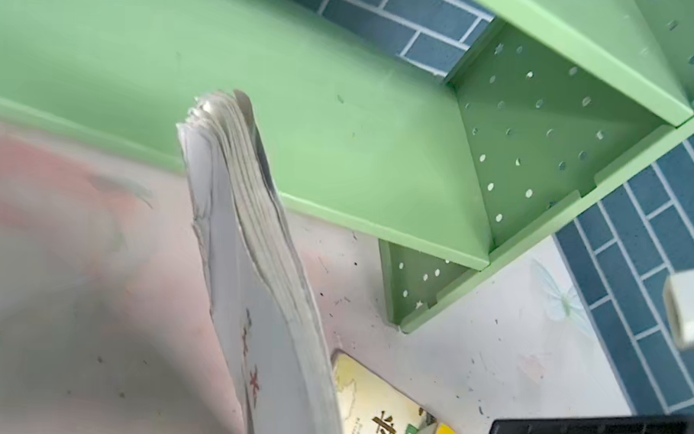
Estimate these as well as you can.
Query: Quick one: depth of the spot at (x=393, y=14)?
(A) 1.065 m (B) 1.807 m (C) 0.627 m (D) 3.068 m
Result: C
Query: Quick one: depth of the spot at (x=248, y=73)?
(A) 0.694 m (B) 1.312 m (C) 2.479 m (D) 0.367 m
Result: D
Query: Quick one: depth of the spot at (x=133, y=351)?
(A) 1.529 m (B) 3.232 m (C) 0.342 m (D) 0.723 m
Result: C
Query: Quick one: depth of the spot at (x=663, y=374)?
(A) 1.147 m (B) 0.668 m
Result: B
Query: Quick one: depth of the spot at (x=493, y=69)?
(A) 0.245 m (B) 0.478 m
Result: B
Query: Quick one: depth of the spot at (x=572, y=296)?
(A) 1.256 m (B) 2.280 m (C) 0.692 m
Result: C
